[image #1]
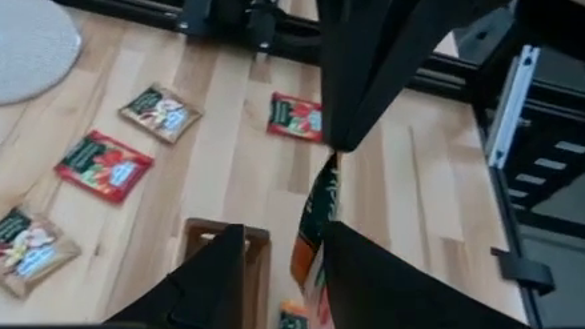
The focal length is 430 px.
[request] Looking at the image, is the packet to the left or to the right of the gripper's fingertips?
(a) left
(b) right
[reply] a
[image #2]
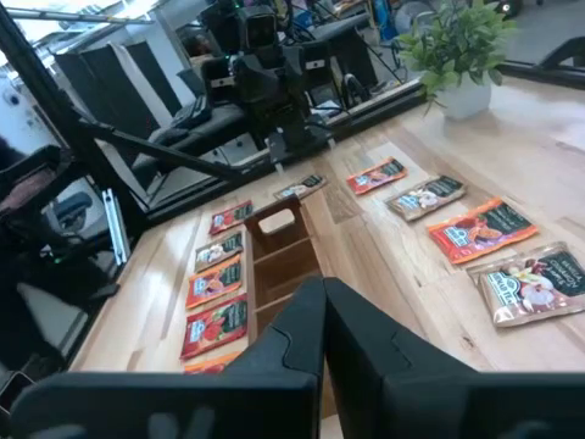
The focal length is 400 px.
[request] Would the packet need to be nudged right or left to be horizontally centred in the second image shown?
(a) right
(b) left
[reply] b
